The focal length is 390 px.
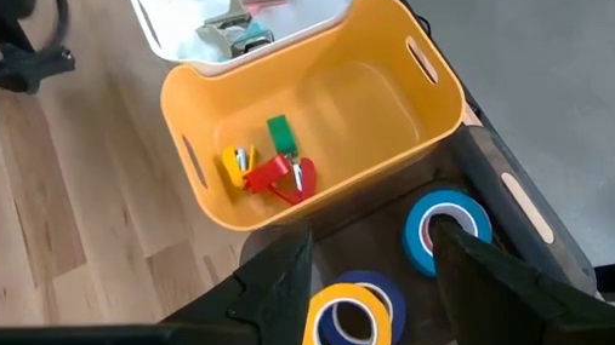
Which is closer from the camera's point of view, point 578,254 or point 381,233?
point 578,254

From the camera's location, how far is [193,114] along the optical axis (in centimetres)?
33.2

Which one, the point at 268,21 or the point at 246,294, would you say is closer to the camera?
the point at 246,294

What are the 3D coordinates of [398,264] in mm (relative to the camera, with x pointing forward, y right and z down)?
(317, 75, 75)

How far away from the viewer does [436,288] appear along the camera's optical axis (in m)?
0.308

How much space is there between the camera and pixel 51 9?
439 mm

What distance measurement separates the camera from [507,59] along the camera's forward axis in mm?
1364

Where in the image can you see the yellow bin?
(425, 134)

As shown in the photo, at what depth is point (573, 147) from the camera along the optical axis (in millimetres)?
1234

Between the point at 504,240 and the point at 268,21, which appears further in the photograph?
the point at 268,21

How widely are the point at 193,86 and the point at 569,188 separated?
1280mm

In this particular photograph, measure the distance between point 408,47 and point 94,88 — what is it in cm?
30.4

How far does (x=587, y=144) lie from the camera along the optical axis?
1.231 meters

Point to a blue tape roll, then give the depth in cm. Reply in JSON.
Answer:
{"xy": [417, 235], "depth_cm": 27.2}

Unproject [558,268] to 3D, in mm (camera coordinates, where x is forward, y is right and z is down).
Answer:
(253, 171, 65)

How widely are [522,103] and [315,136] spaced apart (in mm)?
1216

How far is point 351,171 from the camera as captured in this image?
345 mm

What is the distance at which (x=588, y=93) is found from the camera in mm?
1293

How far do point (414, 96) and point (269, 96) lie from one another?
0.437 ft
